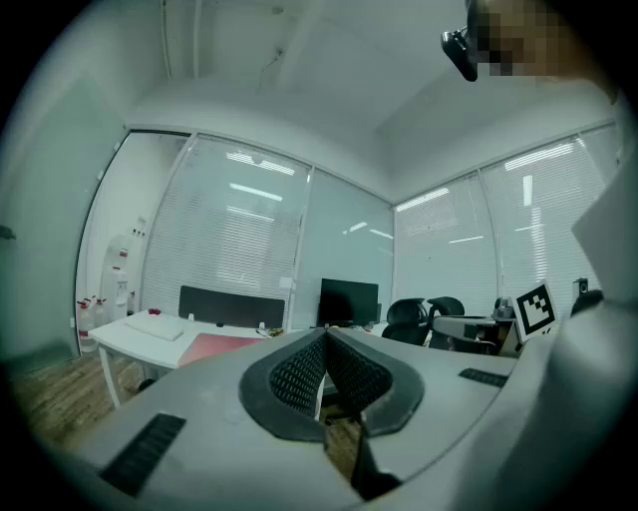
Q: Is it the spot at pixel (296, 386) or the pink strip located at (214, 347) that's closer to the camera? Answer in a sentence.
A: In the depth comparison of the spot at pixel (296, 386) and the pink strip located at (214, 347), the closer one is the spot at pixel (296, 386).
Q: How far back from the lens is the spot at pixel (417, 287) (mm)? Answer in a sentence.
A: The spot at pixel (417, 287) is at a depth of 1482 mm.
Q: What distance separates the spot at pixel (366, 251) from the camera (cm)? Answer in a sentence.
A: Seen from the camera, the spot at pixel (366, 251) lies at a depth of 163.6 cm.
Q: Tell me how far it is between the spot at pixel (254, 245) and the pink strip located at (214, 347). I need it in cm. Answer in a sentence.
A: Between the spot at pixel (254, 245) and the pink strip located at (214, 347), the distance is 76.9 cm.
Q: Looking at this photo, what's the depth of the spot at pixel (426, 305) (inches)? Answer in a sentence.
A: The spot at pixel (426, 305) appears at a camera distance of 52.9 in.
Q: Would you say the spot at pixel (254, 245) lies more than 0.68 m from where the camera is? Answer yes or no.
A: yes
